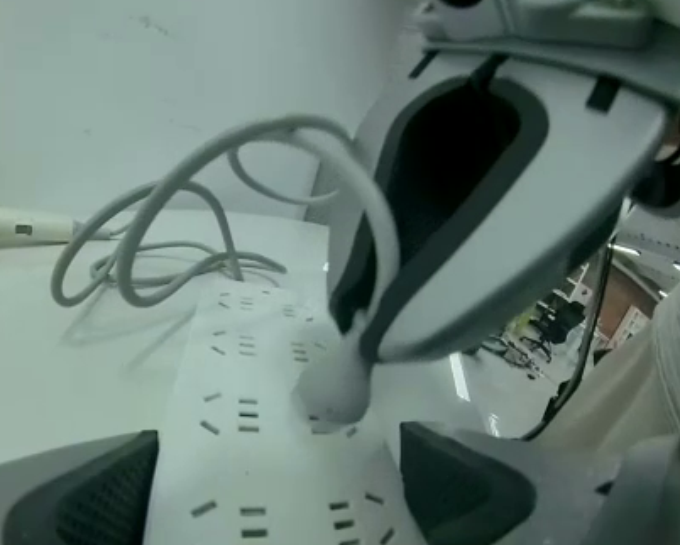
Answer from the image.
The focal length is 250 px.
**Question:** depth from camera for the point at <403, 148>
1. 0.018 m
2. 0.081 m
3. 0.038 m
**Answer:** 2

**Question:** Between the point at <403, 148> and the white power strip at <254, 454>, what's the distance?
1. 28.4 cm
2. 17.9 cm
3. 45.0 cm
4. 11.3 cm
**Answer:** 4

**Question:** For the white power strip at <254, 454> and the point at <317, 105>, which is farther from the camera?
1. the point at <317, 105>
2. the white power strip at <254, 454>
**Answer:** 1

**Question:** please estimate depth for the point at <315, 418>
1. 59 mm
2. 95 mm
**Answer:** 2

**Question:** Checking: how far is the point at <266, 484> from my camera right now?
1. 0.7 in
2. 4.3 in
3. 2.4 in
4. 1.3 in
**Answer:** 3

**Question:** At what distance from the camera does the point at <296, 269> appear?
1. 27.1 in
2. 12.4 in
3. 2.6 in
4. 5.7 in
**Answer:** 2

